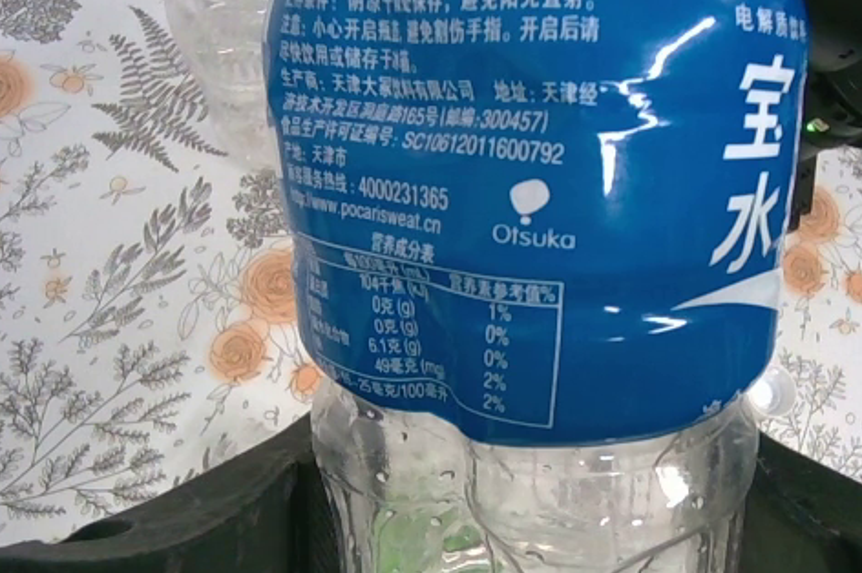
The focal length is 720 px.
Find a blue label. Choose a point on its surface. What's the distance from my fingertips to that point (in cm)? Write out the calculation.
Where the fingertips would meet: at (530, 398), depth ≈ 14.9 cm
Blue label: at (537, 146), depth ≈ 6.3 cm
Forward = object depth − fingertip depth = 6.3 − 14.9 = -8.6 cm
Right of the fingertips ≈ 0.0 cm
Down from the fingertips ≈ -3.3 cm
Straight-line distance = √(forward² + right² + down²) = √((-8.6)² + 0.0² + (-3.3)²) = 9.2 cm
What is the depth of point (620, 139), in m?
0.06
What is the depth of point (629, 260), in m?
0.07
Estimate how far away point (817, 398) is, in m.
0.42
